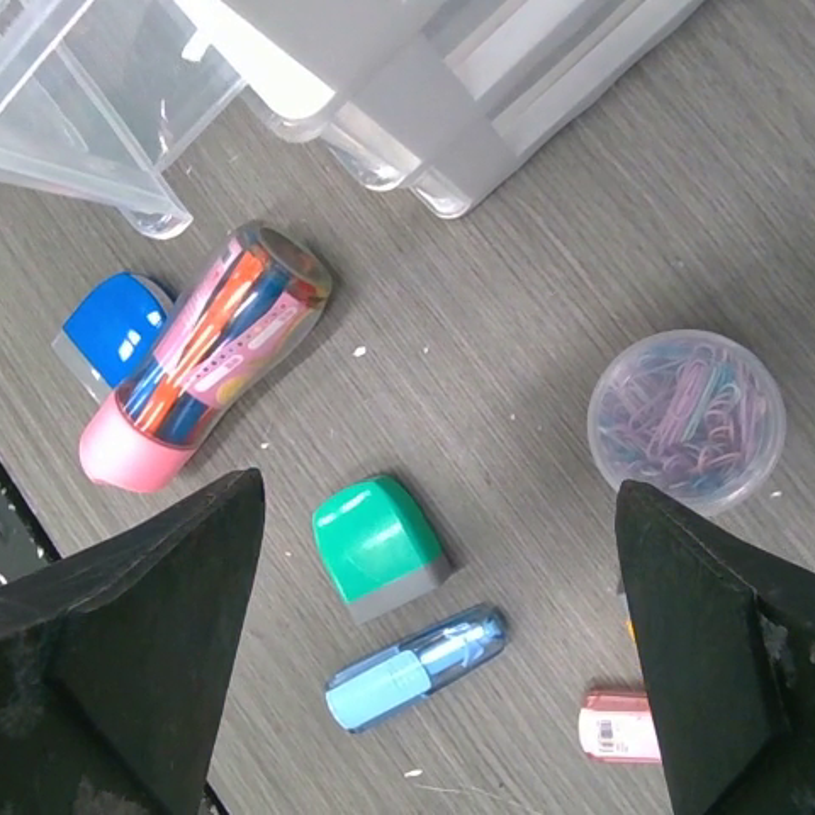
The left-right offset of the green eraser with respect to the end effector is 1.0 inches to the left.
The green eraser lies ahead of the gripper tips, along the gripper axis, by 2.5 inches.
